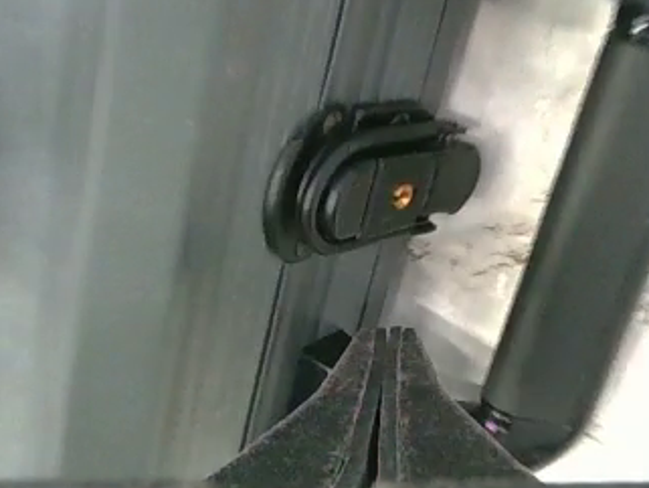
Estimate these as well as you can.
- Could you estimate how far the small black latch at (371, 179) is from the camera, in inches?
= 6.2
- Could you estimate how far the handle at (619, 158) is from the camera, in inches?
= 6.2
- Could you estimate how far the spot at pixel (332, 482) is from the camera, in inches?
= 3.1
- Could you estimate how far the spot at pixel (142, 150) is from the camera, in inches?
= 5.2
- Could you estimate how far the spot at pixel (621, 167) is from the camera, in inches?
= 6.2
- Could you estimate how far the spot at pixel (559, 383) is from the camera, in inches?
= 6.9
